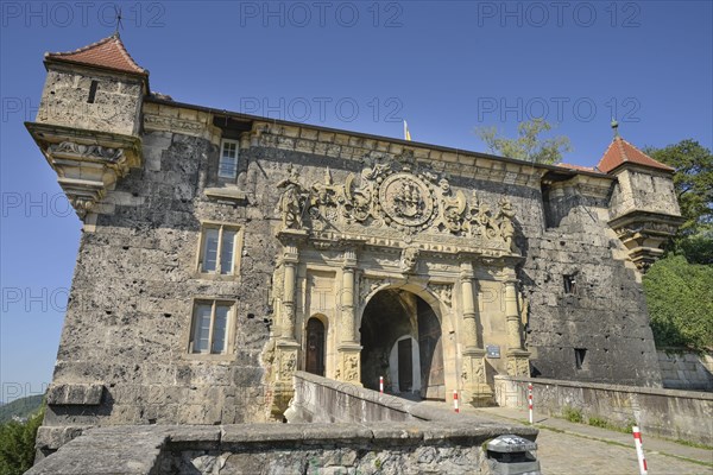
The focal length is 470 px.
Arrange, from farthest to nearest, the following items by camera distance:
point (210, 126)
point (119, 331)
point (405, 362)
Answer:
point (405, 362)
point (210, 126)
point (119, 331)

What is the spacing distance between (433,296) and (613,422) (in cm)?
590

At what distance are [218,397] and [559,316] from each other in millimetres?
10340

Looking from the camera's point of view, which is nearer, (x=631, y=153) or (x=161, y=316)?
(x=161, y=316)

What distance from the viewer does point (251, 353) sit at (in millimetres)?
11375

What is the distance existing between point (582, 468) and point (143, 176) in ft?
37.3

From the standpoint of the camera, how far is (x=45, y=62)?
450 inches

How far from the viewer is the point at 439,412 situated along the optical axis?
533cm

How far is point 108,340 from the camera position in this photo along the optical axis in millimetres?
10633

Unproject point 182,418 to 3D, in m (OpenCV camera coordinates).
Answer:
(-3.91, 4.07, 10.49)

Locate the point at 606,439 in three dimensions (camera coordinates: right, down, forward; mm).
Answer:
(3874, 3138, 7238)

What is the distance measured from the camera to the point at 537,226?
15.5 meters

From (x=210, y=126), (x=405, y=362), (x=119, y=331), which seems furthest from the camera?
(x=405, y=362)

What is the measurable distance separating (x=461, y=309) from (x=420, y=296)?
1.32 m

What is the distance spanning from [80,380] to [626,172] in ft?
56.6

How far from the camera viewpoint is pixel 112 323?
1077 cm

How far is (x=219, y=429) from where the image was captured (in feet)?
12.9

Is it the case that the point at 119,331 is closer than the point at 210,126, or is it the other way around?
the point at 119,331

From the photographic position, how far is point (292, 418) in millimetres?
10469

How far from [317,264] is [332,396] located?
16.0ft

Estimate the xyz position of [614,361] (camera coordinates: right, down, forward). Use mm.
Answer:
(8118, 3900, 14680)

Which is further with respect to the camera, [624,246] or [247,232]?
[624,246]

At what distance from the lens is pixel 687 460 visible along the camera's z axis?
5.91m
